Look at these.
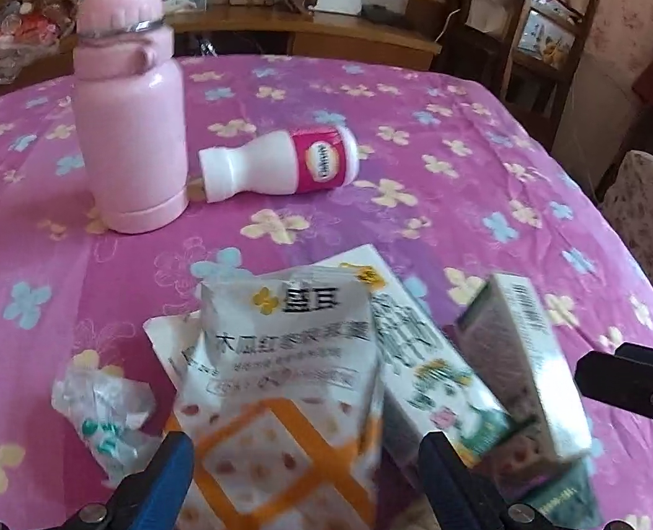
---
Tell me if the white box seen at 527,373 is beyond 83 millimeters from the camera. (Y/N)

Y

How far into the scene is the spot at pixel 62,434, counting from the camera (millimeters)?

134

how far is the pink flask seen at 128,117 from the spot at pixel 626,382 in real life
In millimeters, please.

255

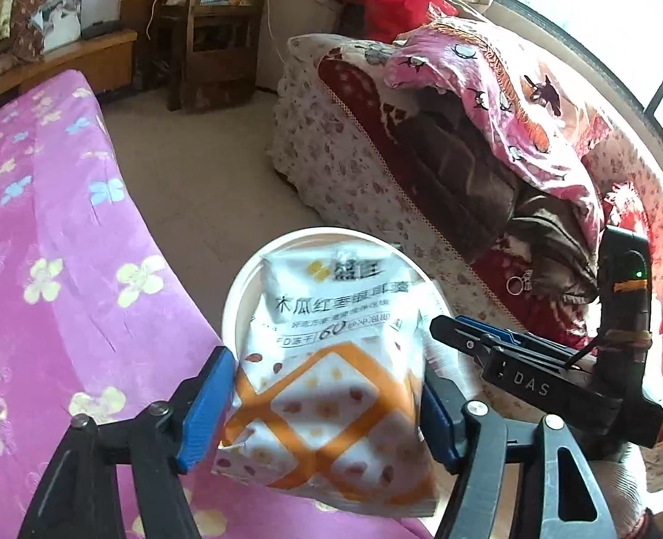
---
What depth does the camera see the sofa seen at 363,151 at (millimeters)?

593

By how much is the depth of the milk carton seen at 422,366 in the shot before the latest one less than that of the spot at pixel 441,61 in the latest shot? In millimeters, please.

216

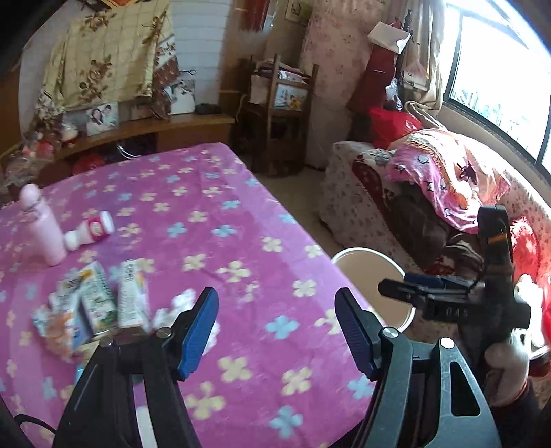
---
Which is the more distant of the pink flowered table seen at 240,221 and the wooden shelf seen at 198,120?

wooden shelf

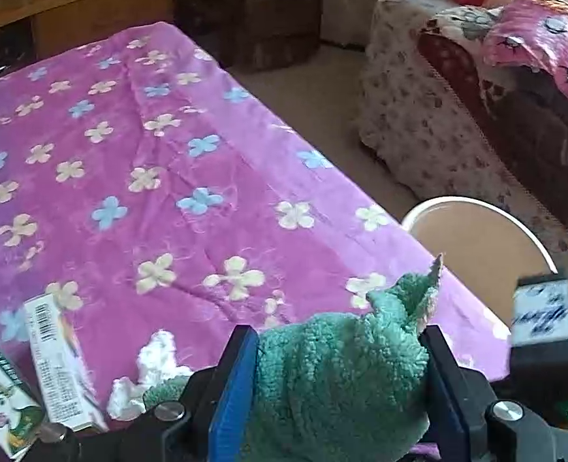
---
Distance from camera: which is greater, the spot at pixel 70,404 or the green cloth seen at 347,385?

spot at pixel 70,404

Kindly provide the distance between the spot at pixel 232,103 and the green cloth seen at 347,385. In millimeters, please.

471

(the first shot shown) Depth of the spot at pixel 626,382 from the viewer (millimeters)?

104

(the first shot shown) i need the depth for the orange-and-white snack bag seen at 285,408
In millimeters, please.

120

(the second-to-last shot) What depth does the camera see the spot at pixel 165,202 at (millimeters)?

431

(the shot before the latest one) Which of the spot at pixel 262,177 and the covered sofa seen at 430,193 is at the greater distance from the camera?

spot at pixel 262,177

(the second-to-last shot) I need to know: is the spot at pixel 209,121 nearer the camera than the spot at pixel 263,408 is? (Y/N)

N

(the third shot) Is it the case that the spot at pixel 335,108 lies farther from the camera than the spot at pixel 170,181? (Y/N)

Y

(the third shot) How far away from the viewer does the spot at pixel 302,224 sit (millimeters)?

1170

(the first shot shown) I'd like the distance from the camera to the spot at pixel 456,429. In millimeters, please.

137

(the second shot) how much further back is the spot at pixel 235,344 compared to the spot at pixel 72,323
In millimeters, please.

114

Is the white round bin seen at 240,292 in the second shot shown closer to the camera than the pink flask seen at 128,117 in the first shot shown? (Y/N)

N

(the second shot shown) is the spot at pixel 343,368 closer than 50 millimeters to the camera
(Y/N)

N

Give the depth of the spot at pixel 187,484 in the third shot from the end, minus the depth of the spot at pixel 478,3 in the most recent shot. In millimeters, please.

-742

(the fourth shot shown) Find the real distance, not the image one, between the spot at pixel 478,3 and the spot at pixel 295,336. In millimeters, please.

1082

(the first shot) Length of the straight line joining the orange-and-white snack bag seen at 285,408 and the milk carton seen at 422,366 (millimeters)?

64

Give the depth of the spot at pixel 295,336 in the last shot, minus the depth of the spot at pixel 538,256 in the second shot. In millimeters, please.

-307

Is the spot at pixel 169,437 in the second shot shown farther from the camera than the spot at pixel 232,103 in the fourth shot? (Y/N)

N

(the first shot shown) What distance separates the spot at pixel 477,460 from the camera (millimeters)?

131

